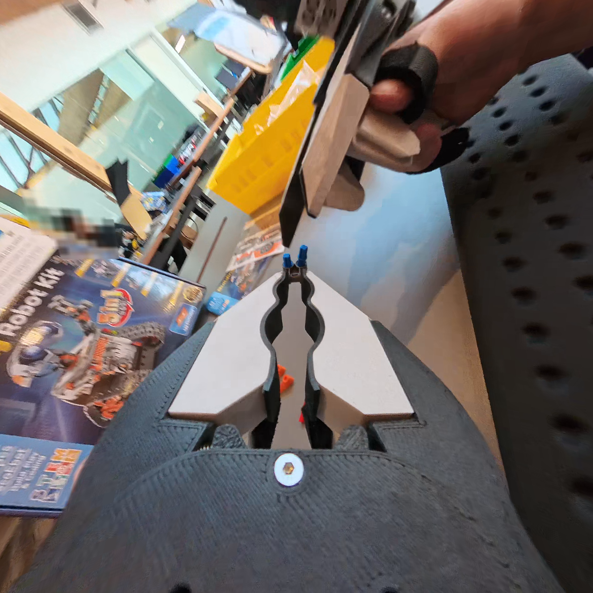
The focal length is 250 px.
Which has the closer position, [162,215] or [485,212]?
[485,212]

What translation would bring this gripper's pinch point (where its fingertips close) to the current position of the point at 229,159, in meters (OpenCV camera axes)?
(-0.154, -0.300, 0.419)

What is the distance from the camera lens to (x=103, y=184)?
2648 mm

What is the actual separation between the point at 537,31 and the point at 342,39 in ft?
0.380

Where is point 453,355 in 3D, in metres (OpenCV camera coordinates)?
(0.101, 0.038, 0.161)

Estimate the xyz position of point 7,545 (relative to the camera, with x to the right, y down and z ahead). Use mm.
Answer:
(-2936, 2534, 2530)

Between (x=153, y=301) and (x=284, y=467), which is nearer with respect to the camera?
(x=284, y=467)

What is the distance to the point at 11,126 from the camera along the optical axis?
224.4 cm

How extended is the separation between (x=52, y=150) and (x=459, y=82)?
3.538 m

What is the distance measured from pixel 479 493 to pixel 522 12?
0.235m

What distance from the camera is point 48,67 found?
11.901 feet

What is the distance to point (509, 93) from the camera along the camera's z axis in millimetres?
209

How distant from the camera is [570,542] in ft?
0.292

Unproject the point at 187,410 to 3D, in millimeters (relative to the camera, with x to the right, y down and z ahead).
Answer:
(-28, 30, 65)

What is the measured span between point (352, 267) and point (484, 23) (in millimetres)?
179

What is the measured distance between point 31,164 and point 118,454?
5305 millimetres

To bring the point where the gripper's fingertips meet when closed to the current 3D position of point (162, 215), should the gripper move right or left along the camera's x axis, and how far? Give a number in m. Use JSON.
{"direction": "left", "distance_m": 1.044}

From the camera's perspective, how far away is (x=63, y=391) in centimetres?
30.5

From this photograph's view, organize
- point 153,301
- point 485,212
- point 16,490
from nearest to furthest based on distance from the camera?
point 485,212
point 16,490
point 153,301

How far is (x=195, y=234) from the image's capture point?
2.938 m

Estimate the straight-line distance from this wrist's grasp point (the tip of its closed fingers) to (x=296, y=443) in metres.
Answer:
0.145

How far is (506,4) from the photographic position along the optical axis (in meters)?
0.135

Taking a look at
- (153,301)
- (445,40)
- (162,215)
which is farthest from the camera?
(162,215)

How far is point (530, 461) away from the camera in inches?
4.14

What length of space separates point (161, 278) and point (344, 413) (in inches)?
17.03

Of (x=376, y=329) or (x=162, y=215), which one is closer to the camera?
(x=376, y=329)

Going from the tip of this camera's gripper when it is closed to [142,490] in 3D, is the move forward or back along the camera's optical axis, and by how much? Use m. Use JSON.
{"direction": "back", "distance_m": 0.105}
